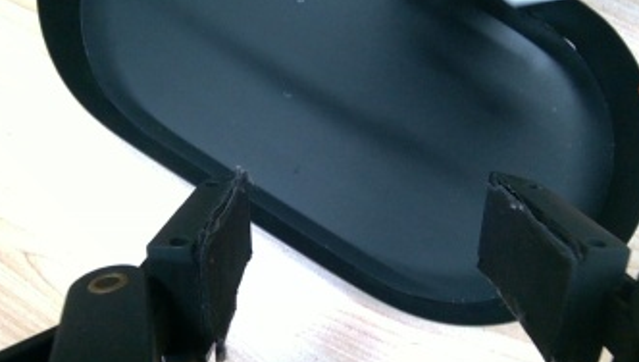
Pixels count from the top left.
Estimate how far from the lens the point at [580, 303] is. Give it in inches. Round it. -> Approximately 3 in.
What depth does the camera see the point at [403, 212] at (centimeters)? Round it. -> The camera is 21 cm from the point at [403, 212].
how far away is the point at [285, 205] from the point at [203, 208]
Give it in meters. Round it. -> The distance is about 0.13 m.
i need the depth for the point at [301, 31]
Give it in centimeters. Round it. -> Approximately 21 cm.
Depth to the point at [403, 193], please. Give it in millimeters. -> I'd estimate 209 mm.
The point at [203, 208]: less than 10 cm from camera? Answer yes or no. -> yes
